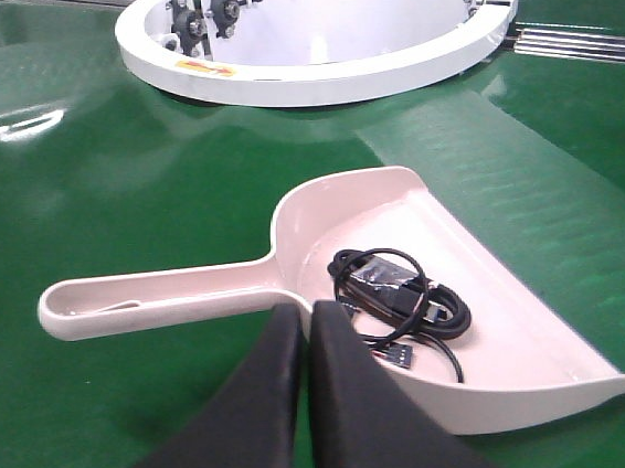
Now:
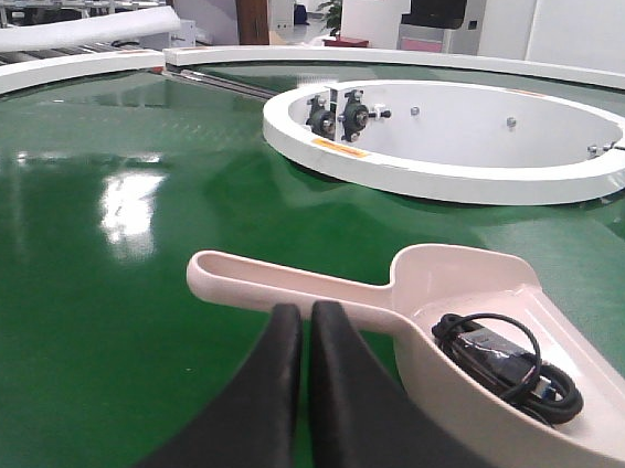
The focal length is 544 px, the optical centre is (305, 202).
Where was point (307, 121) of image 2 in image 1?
[172, 29]
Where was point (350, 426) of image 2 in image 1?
on the gripper
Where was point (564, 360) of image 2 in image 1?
[453, 265]
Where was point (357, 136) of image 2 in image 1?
[232, 29]
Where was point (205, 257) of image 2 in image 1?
[57, 292]
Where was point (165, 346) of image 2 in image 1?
[58, 361]
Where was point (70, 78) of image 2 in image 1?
out of view
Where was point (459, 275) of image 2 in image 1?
[347, 200]
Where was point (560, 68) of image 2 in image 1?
out of view
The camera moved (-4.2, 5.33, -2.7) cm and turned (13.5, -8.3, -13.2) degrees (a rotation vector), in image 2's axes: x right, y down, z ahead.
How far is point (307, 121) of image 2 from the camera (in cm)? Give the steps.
In image 1: (172, 29)
Lens distortion: small
With the camera's turn undone = (172, 29) rotated by (-13.5, 8.3, 13.2) degrees = (283, 149)
Shift in y = 149 - 121 = 28 px
Pixels from centre = 149 - 202 = -53 px
Depth = (focal length * move down - pixels from centre * move ahead) / shift = (544 * 5.33 - (-53) * (-2.7)) / 28 = (2899.52 - 143.1) / 28 = 2756.42 / 28 = 98.4 cm
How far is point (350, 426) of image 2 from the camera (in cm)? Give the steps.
In image 1: it moves with the camera, so can't triangulate
Depth ≈ 7.4 cm
